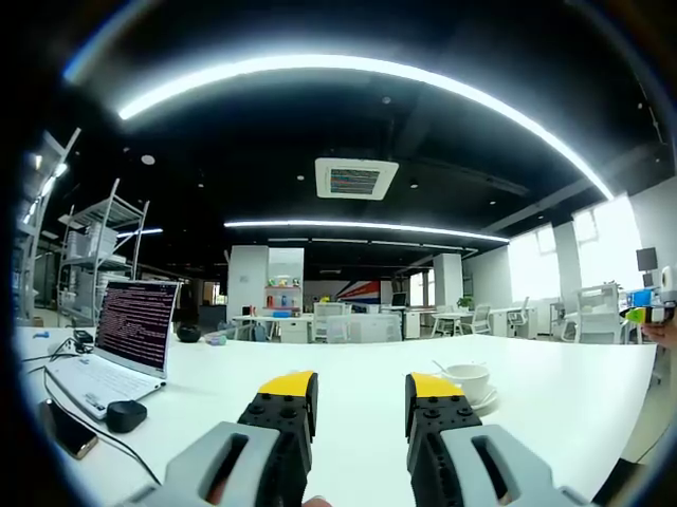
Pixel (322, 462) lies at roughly 0.211 metres from the camera.
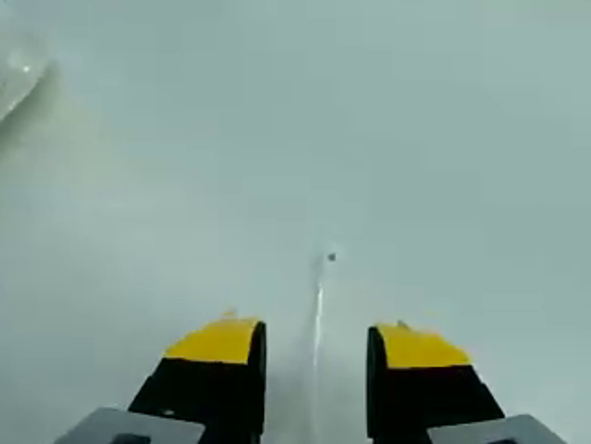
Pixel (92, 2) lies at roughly 0.285 metres from the camera.
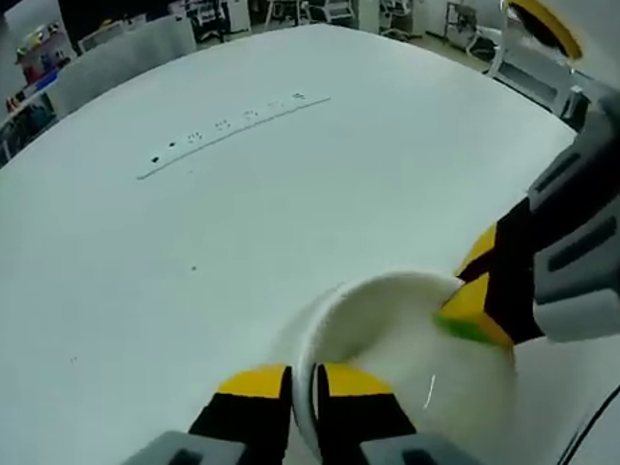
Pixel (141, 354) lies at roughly 0.173 metres from the camera.
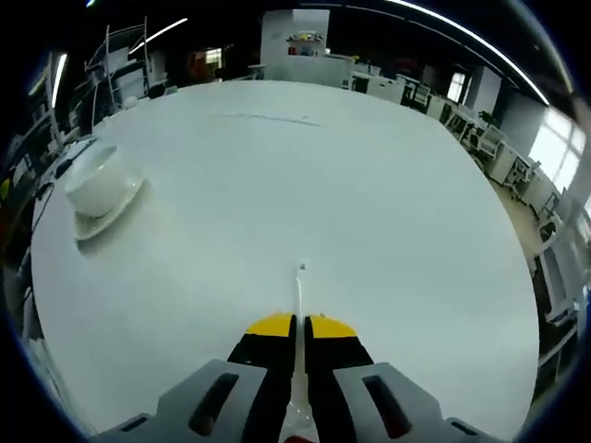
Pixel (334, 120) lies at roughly 0.382 metres from the camera.
